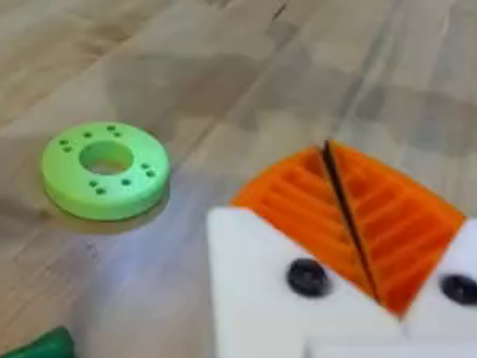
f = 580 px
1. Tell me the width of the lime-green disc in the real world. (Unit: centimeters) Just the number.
8.5
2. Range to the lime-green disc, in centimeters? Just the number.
42.0
